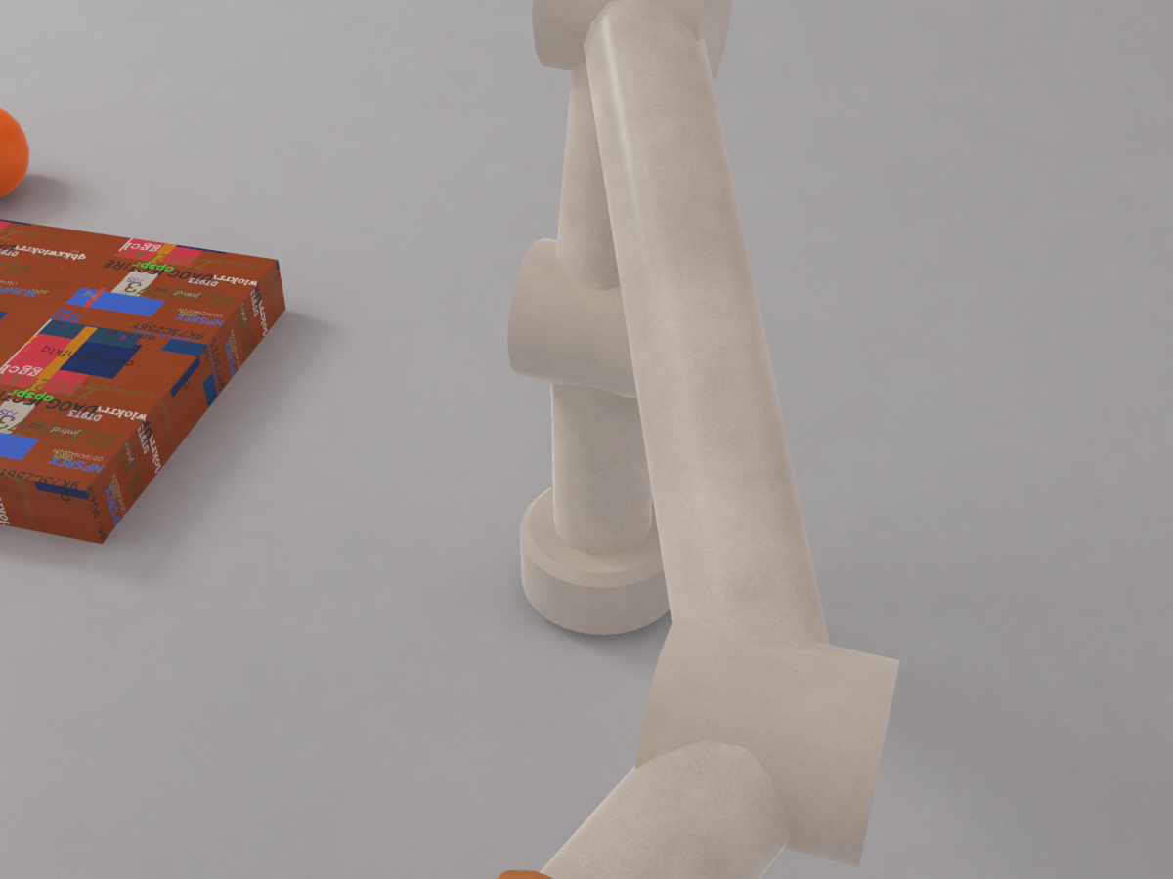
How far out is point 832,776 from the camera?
0.334 metres

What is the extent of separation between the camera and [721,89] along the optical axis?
991 millimetres

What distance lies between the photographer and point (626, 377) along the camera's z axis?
507 millimetres

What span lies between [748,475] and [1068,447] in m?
0.358

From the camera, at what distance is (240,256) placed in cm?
75.8

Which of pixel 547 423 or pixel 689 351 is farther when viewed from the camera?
pixel 547 423

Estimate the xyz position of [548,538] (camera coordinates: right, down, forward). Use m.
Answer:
(-0.015, 0.041, 0.581)

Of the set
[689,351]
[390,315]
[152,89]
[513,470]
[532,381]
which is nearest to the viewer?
[689,351]

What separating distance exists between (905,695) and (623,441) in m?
0.152

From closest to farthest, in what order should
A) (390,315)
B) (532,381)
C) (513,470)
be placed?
1. (513,470)
2. (532,381)
3. (390,315)

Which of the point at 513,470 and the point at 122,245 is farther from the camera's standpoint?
the point at 122,245

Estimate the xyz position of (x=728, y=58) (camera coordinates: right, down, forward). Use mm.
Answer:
(103, -277, 1032)

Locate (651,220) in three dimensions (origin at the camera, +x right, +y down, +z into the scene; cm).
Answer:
(1.9, -6.5, 41.9)

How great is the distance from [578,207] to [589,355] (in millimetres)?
52

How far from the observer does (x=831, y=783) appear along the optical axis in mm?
334

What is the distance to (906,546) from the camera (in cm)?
62.8

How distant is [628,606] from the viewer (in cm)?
57.4

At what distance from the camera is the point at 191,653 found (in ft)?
1.901

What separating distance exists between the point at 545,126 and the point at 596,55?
1.627 feet

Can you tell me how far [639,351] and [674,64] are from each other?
10.0cm

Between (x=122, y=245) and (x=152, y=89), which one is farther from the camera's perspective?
(x=152, y=89)

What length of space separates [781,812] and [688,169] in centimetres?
19.1

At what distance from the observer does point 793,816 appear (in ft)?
1.113
